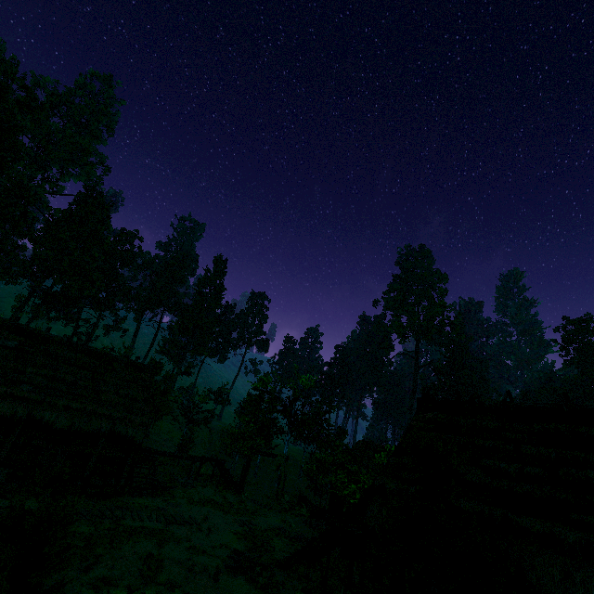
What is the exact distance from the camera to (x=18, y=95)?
38562mm

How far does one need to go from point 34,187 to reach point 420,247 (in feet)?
250

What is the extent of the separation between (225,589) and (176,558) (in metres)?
2.47

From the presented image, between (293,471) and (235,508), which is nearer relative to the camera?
(235,508)

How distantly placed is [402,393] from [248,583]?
67.2 meters

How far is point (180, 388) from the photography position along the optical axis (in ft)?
205

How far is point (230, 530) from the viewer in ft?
51.6

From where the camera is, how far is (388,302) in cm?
7025

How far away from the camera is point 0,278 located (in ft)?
114

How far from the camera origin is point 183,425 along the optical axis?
48156mm

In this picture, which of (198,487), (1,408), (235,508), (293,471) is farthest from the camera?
(293,471)

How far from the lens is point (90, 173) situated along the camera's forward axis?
53.1 meters

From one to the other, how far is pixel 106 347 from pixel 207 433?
873 inches

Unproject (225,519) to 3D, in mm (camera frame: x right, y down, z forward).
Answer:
(-4163, 12864, 17188)

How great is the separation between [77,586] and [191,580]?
3.47m

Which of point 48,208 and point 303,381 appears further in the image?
point 48,208

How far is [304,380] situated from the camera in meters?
39.8

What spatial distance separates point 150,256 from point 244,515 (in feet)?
186

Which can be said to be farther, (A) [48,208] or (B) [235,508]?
(A) [48,208]

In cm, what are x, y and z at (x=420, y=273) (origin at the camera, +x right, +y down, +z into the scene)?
(2863, -547, 6862)

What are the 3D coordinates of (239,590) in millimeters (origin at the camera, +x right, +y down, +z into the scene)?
(-1982, 10200, 10312)

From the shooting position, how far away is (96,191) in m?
44.2

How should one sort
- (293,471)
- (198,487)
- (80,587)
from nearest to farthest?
1. (80,587)
2. (198,487)
3. (293,471)
